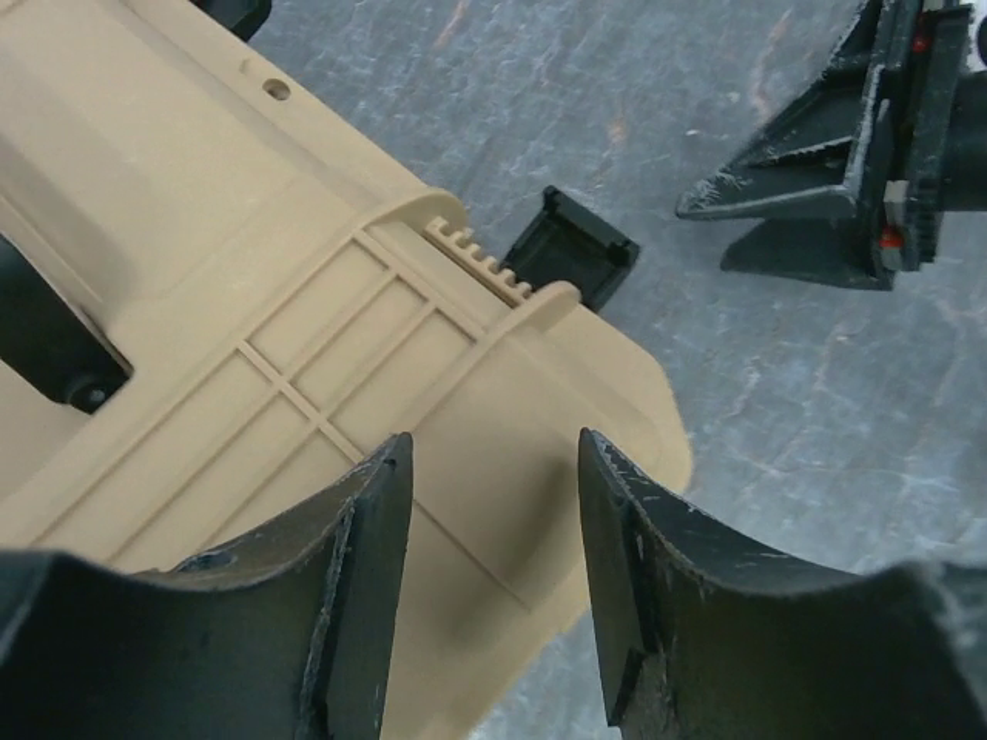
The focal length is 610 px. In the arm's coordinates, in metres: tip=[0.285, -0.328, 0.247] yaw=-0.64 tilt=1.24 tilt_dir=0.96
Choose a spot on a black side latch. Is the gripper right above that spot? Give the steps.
Black side latch: pixel (566, 245)
Spot straight below the gripper: (497, 461)
Gap right in the picture ~ 0.024 m
Gap up in the picture ~ 0.113 m
Picture right, in the arm's axes = (cos(yaw), sin(yaw)) = (cos(-0.64), sin(-0.64)) = (0.802, -0.597)
Picture up, in the arm's axes = (-sin(yaw), cos(yaw)) = (0.597, 0.802)
Move = gap right * picture right + gap up * picture up = 0.024 * (0.802, -0.597) + 0.113 * (0.597, 0.802) = (0.087, 0.076) m
New position = tip + move = (0.285, -0.328) + (0.087, 0.076) = (0.372, -0.252) m
Length of the move = sqrt(0.087**2 + 0.076**2) = 0.116 m
Lined up (within 0.02 m)? 0.116 >= 0.02, so no
